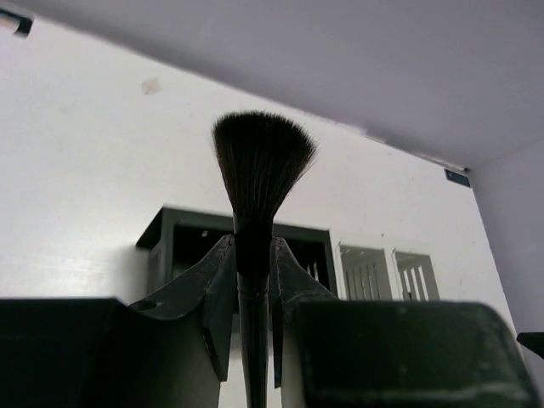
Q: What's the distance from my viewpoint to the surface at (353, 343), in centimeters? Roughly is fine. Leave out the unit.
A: 3
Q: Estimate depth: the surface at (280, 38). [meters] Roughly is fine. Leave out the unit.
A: 0.50
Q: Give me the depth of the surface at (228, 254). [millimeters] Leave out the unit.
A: 116
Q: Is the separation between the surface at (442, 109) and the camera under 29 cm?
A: No
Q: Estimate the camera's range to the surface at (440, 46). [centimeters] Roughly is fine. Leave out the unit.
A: 53
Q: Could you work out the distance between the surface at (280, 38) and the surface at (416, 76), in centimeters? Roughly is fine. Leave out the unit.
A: 26
